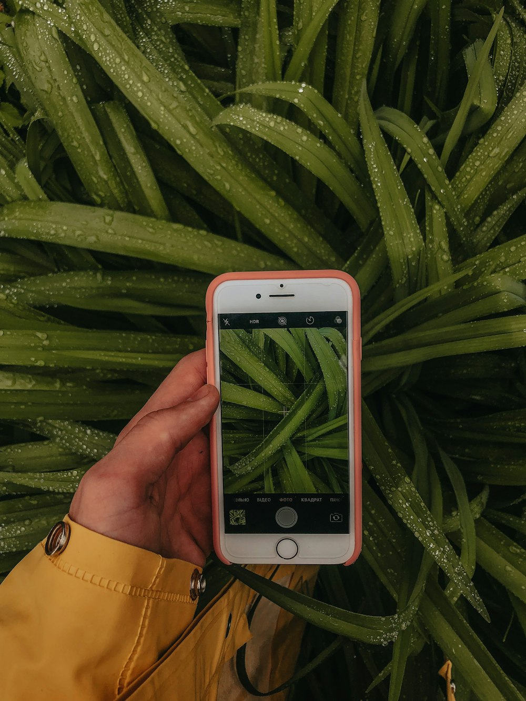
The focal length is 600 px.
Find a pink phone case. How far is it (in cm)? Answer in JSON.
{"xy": [355, 398], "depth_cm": 29.6}
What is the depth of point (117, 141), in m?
0.328
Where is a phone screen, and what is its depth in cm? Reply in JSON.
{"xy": [285, 421], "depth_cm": 29.9}
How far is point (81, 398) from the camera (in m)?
0.325
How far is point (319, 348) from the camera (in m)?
0.294
